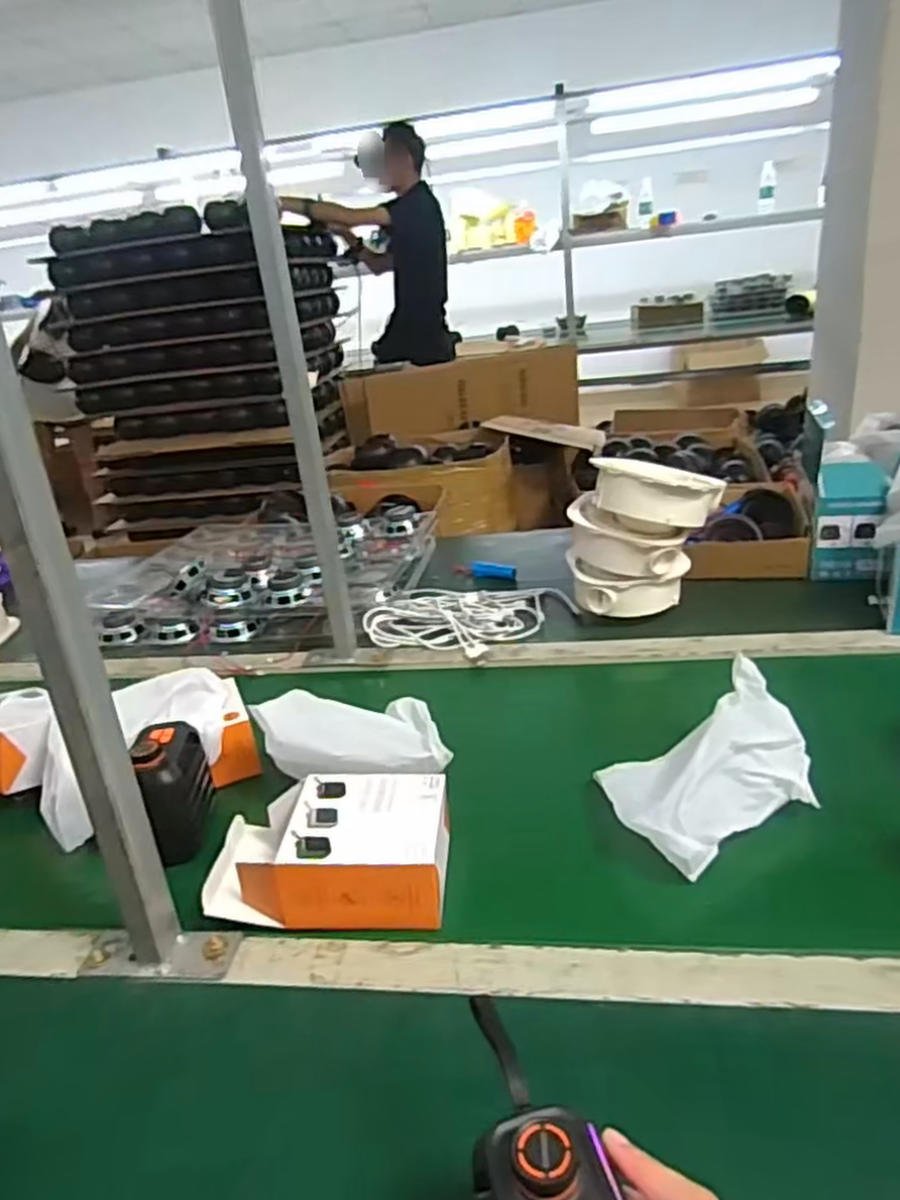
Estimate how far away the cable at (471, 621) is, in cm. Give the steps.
Edges: (361, 620), (580, 617)
Physical size ≈ 27.8 cm
Size in the image = √((580 - 361)² + (620 - 617)²) = 219 px
Focal length ≈ 770 px
Depth = focal length × physical size / size in the image = 770 × 27.8 / 219 = 97.7 cm
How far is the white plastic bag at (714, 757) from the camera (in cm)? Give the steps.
Edges: (625, 828), (788, 708)
Physical size ≈ 15.9 cm
Size in the image = √((788 - 625)² + (828 - 708)²) = 202 px
Depth = focal length × physical size / size in the image = 770 × 15.9 / 202 = 60.6 cm
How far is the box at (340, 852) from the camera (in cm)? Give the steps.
Edges: (218, 853), (449, 852)
Physical size ≈ 17.2 cm
Size in the image = √((449 - 218)² + (853 - 852)²) = 231 px
Depth = focal length × physical size / size in the image = 770 × 17.2 / 231 = 57.3 cm
